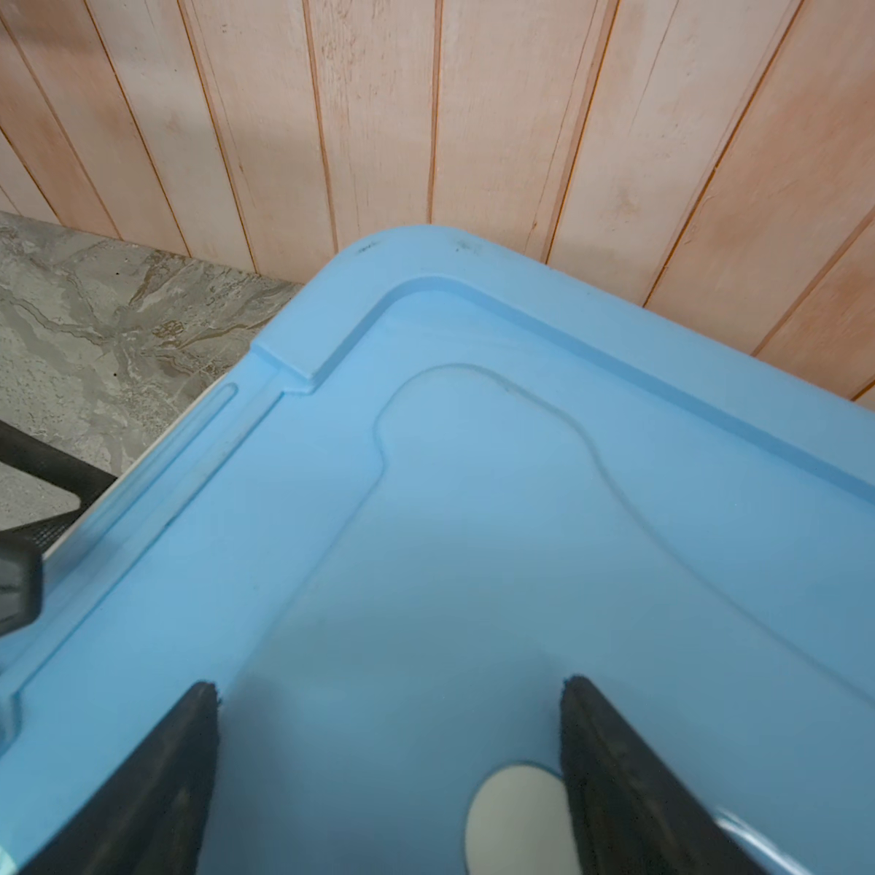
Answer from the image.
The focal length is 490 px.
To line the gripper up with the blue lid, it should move 0.026 m to the right and 0.022 m up.
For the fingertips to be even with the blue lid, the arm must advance 0.038 m.
